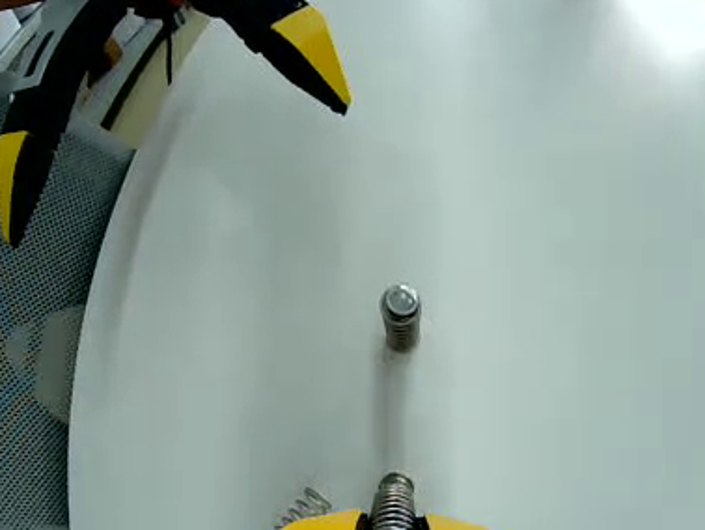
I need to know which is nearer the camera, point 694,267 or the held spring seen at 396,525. The closer one is the held spring seen at 396,525.
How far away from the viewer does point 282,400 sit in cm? 18.8 cm from the camera.
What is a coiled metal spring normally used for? It stores energy when compressed or stretched and pushes or pulls back to its original shape.
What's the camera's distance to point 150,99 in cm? Point 150,99 sits about 140.9 cm away.
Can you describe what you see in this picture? A ribbed metal cylinder stands on a white table, with a coiled metal part held between yellow gripper tips at the bottom, a loose spring beside it, and another black and yellow gripper at the upper left.
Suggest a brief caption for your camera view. Robot grippers on a white tabletop
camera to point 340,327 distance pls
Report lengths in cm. 20.0 cm or so.
